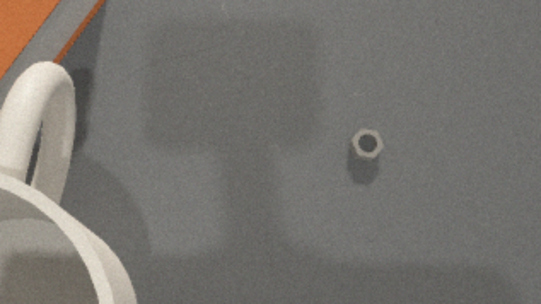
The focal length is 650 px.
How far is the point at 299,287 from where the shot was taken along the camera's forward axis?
0.712 ft

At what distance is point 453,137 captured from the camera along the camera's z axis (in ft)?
0.775

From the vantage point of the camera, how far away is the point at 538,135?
0.241 m

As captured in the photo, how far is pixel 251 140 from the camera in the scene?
0.741 feet

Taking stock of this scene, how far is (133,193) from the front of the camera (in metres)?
0.216

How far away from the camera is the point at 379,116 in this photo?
23.4cm

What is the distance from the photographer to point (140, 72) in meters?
0.226

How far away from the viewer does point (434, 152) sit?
0.234m

